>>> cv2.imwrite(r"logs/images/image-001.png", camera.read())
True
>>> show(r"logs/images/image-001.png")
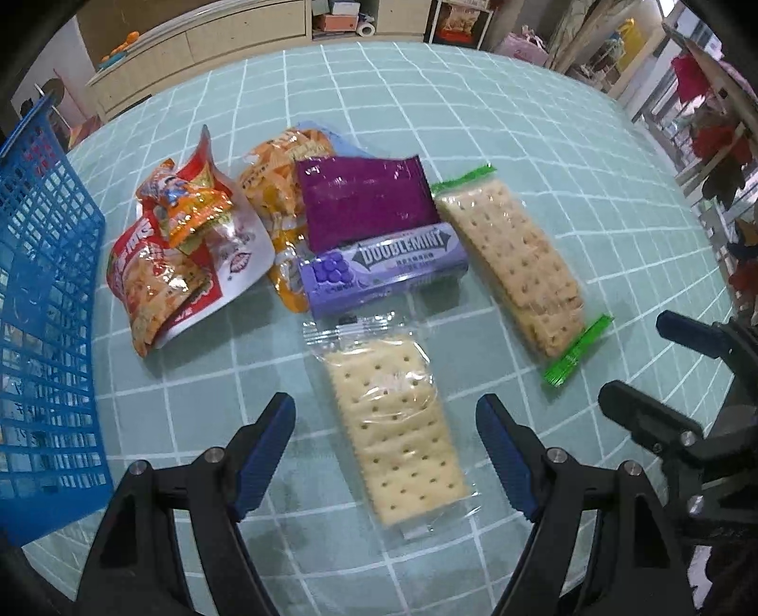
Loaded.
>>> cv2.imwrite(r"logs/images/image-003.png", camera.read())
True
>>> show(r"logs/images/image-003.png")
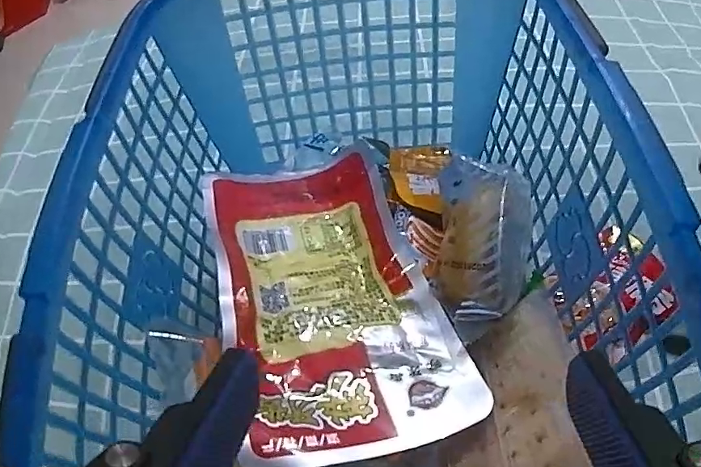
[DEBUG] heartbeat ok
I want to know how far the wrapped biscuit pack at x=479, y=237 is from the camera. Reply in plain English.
I'd estimate 0.174 m.
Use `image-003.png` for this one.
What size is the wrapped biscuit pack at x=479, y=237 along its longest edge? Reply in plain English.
Maybe 0.067 m.
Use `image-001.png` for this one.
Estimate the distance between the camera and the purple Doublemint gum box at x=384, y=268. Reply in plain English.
The camera is 0.126 m from the purple Doublemint gum box at x=384, y=268.
